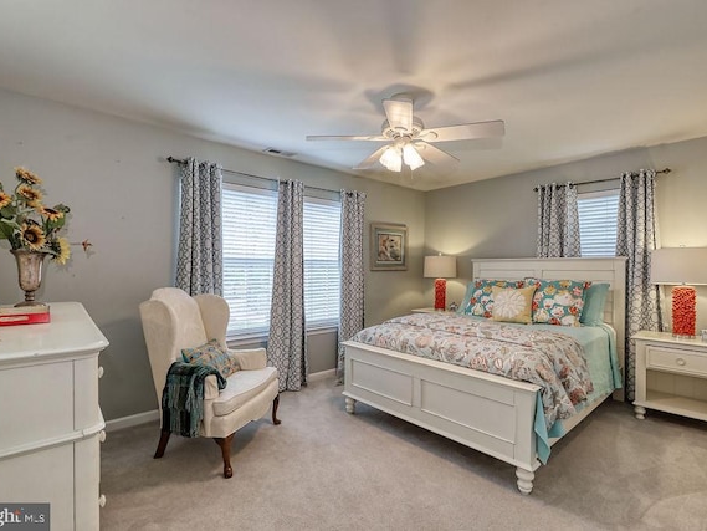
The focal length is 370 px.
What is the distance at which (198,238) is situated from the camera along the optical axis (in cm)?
333

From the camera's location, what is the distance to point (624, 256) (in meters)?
3.61

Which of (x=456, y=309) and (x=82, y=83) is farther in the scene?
(x=456, y=309)

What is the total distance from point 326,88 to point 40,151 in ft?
6.98

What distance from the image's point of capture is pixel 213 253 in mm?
3447

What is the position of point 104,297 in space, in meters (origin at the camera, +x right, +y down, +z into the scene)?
(-1.97, 0.26, 2.97)

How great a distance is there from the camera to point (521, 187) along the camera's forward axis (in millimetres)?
4531

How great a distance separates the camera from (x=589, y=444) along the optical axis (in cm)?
273

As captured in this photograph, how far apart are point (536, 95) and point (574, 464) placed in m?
2.54

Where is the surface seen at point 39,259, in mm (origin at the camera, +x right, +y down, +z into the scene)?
(-1723, -34, 2060)

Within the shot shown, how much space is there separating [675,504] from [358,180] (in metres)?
4.07

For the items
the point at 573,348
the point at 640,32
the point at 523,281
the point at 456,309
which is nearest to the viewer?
the point at 640,32

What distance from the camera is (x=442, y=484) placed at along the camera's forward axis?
2267mm

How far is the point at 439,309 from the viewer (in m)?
4.99

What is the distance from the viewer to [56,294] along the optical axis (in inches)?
110

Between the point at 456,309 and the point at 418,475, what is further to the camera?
the point at 456,309

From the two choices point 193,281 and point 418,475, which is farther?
point 193,281

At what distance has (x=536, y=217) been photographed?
14.4 feet

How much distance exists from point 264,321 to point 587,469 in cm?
303

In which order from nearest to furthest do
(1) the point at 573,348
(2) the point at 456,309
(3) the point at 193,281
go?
(1) the point at 573,348
(3) the point at 193,281
(2) the point at 456,309

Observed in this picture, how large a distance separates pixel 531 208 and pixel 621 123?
1.53 metres

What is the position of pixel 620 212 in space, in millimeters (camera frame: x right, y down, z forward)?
(2708, -541, 3661)

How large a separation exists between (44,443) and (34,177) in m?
1.63
